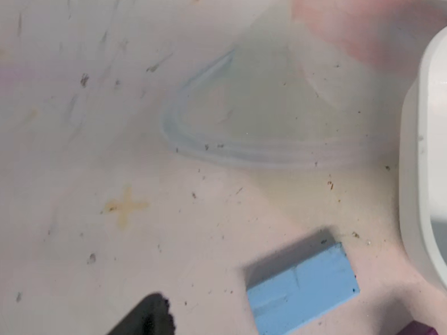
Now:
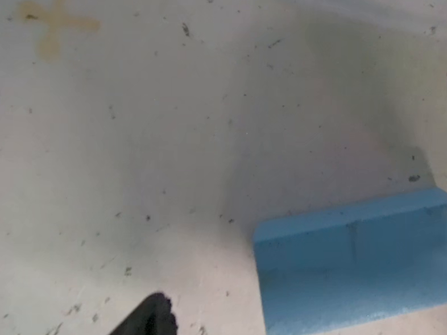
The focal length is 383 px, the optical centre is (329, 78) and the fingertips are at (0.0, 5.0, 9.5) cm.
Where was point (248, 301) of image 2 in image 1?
out of view
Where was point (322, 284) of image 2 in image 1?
[285, 305]
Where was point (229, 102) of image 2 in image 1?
[221, 226]
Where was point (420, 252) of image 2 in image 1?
[330, 274]
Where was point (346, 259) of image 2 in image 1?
[294, 288]
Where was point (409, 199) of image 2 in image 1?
[321, 251]
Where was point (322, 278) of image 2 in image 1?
[284, 302]
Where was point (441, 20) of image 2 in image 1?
[318, 158]
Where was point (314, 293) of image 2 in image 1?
[282, 312]
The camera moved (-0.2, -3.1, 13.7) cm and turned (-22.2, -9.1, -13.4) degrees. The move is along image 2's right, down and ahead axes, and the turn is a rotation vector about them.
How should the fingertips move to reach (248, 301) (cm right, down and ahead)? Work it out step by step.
In image 1: out of view, so can't triangulate
Estimated depth ≈ 12.2 cm
Right of the camera ≈ -2.6 cm
Down from the camera ≈ 6.6 cm
From the fingertips = (right, down, depth) - fingertips = (-2.6, 6.6, 12.2) - (0.0, 5.0, 9.5) = (-2.6, 1.6, 2.7) cm
Between the fingers? no
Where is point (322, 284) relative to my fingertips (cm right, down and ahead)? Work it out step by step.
In image 1: (285, 305)
Lens distortion: small
Without the rotation = (285, 305) rotated by (22.2, 9.1, 13.4) degrees = (320, 127)
Parallax in y = 127 - 284 = -157 px
Pixels from centre = 127 - 78 = 49 px
Depth = (focal length · move down - pixels from centre · move ahead) / parallax = (383 · (-3.1) - 49 · 13.7) / (-157) = (-1187.3 - 671.3) / (-157) = -1858.6 / (-157) = 11.8 cm
Right of the camera ≈ -0.2 cm
Down from the camera ≈ 5.9 cm
From the fingertips = (right, down, depth) - fingertips = (-0.2, 5.9, 11.8) - (0.0, 5.0, 9.5) = (-0.2, 0.9, 2.3) cm
Between the fingers? no
